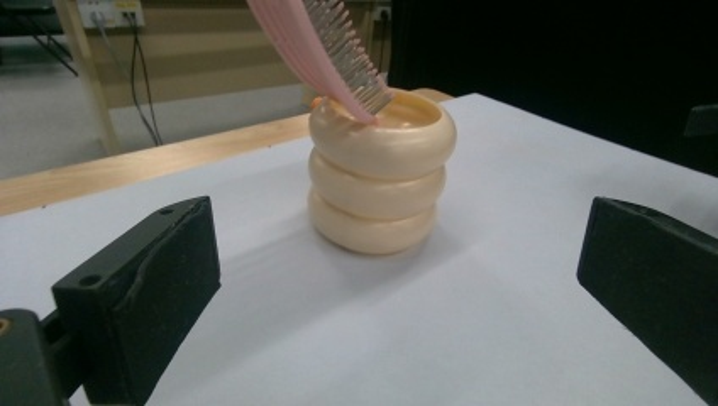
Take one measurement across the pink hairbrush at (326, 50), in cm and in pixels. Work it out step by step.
Physical span ≈ 3.8 cm
Opposite edges: (295, 71), (354, 32)
Span in pixels = √((354 − 295)² + (71 − 32)²) = 71 px
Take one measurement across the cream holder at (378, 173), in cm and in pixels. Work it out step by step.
Physical span ≈ 9.5 cm
Opposite edges: (310, 171), (444, 171)
Span in pixels = 444 − 310 = 134 px
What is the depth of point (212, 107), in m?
2.194
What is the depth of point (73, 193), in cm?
33.3
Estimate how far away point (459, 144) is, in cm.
45.2
